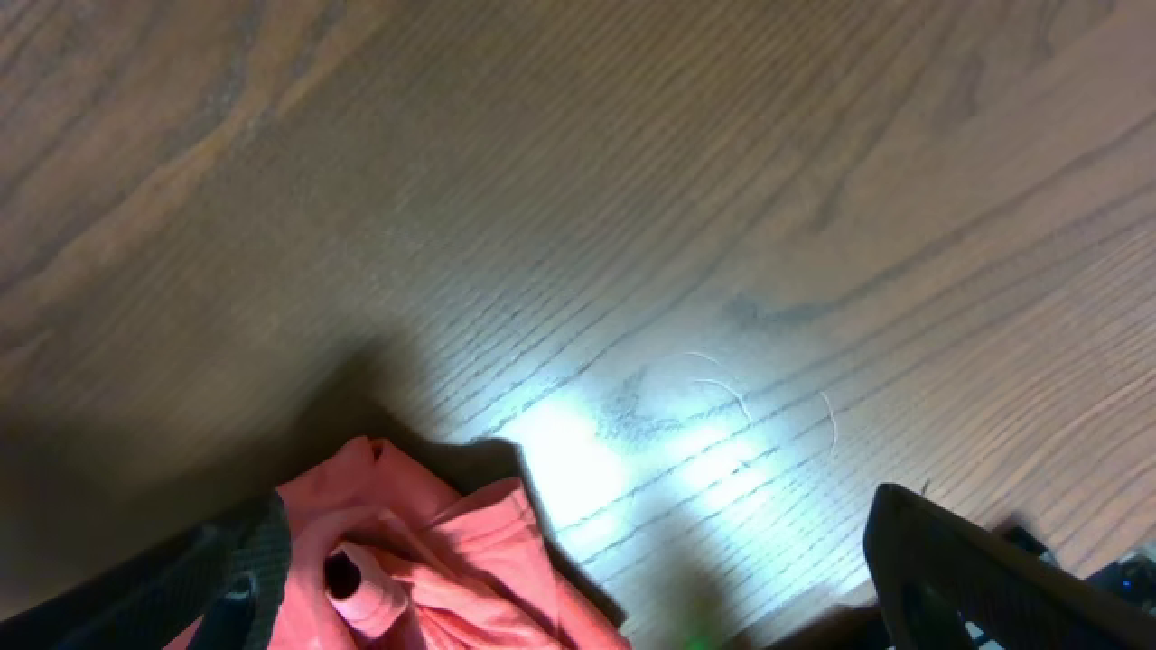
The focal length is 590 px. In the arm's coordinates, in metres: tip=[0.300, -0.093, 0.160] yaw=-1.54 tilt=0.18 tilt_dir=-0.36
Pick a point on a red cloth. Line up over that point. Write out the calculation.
Red cloth: at (459, 587)
Spot straight below the gripper: (548, 300)
Offset right in the picture ≈ -0.041 m
Offset up in the picture ≈ -0.122 m
Picture right, in the arm's axes = (cos(yaw), sin(yaw)) = (cos(-1.54), sin(-1.54)) = (0.031, -1.000)
Picture up, in the arm's axes = (-sin(yaw), cos(yaw)) = (1.000, 0.031)
Move = offset right * picture right + offset up * picture up = -0.041 * (0.031, -1.000) + (-0.122) * (1.000, 0.031) = (-0.123, 0.037) m
Goal = tip + move = (0.300, -0.093) + (-0.123, 0.037) = (0.177, -0.056) m
Distance to move = sqrt((-0.123)^2 + 0.037^2) = 0.128 m
Already lined up (within 0.02 m)? 0.128 >= 0.02, so no
